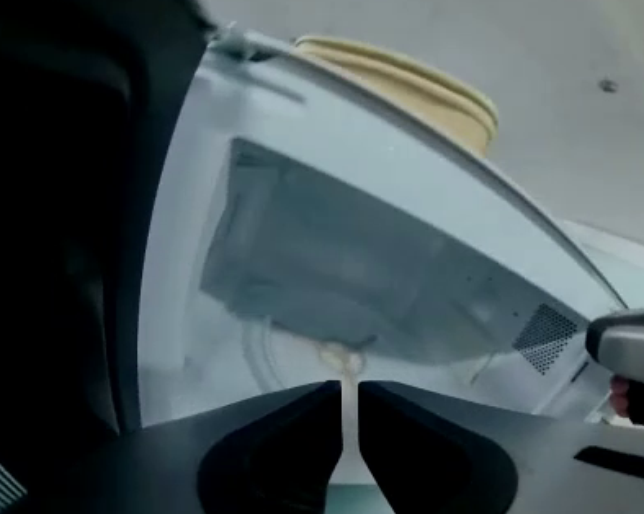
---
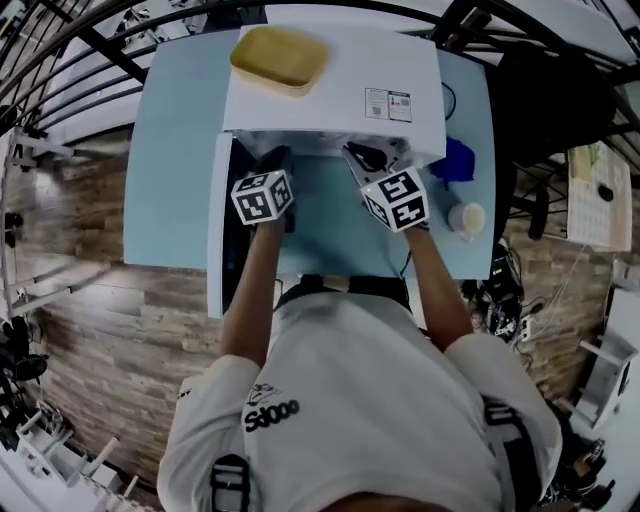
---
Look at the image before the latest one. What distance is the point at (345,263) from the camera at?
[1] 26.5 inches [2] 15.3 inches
2
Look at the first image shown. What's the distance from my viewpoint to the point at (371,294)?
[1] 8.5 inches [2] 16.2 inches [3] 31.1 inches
2
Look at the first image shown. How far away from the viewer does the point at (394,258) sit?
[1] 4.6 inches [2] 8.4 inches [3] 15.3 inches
3
